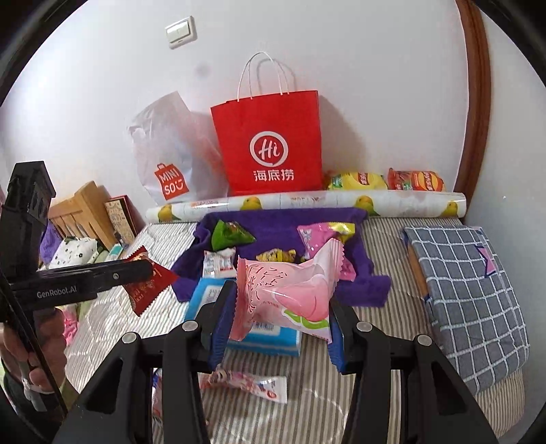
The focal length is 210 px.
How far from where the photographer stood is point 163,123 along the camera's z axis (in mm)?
371

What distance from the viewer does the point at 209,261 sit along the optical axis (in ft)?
1.228

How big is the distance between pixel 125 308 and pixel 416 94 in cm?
83.7

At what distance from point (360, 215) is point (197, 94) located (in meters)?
0.509

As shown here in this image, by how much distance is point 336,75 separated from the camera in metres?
0.382

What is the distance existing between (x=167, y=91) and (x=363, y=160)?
0.593 meters

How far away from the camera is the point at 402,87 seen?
0.360m

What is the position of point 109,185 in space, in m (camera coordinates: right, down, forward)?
(-0.755, -0.208, 0.706)

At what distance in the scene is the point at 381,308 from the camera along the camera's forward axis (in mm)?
280

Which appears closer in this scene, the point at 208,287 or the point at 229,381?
the point at 229,381

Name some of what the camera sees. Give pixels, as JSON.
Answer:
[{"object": "wooden headboard", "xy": [81, 212]}, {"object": "striped quilt", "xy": [102, 321]}, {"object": "folded checked blanket", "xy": [468, 290]}, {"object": "light switch", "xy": [180, 32]}]

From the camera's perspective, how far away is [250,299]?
0.113 metres

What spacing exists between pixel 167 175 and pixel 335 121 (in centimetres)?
45.2

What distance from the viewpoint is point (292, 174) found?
458 mm

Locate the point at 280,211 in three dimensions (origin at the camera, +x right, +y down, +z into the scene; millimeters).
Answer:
(7, -45, 453)

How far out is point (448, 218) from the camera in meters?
0.394

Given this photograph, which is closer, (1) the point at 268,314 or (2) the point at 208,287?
(1) the point at 268,314

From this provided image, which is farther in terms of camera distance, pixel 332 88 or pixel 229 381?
pixel 332 88
